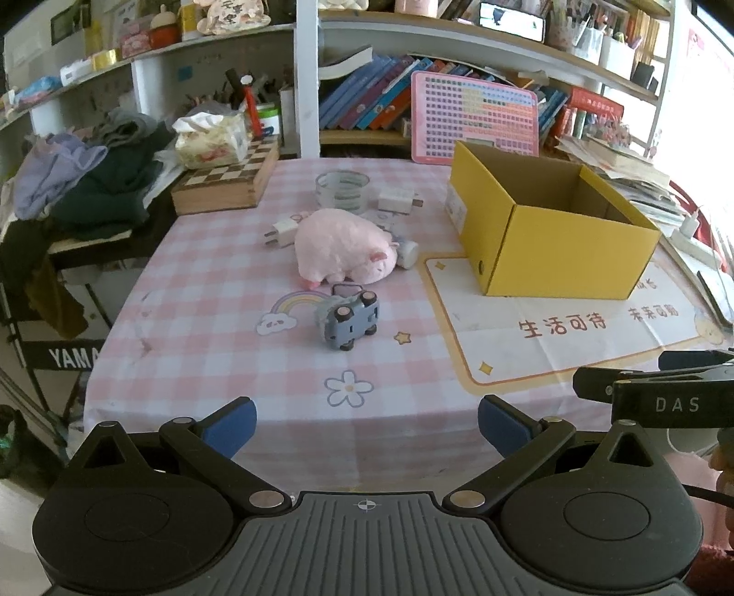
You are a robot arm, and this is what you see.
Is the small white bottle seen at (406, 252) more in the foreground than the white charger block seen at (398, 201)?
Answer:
yes
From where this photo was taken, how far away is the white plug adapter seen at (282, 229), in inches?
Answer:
16.2 in
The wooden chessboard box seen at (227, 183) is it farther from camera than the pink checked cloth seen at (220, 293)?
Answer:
yes
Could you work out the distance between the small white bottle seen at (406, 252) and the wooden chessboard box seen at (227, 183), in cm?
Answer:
30.8 cm
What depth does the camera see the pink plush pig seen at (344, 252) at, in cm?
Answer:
34.1 cm
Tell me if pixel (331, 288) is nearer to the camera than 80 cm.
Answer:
yes
